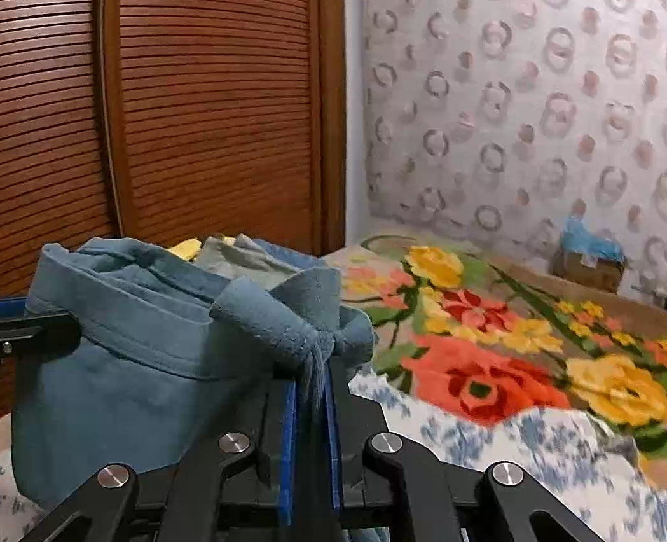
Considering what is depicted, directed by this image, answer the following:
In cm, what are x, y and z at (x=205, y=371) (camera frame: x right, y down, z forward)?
(-4.7, 3.7, 13.8)

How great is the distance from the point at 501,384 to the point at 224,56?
99.1 centimetres

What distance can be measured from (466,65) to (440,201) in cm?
70.6

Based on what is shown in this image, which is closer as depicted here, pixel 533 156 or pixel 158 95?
pixel 158 95

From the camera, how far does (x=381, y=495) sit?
0.068 meters

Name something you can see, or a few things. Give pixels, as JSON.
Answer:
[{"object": "bed", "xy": [533, 444]}]

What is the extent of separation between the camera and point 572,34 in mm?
1272

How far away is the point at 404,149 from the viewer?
1.970 meters

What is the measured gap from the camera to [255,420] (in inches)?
3.51

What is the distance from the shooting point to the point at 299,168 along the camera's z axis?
3.954ft

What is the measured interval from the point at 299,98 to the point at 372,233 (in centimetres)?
122.8

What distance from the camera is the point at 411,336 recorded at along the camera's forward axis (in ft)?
2.947

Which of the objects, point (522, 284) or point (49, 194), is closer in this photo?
point (49, 194)

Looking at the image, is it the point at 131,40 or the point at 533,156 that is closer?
the point at 131,40

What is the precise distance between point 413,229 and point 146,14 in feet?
5.548

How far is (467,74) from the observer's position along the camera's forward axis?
5.366 feet

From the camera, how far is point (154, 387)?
13.8 cm

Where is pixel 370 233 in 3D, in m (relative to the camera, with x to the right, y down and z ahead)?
(0.213, -0.217, 2.271)
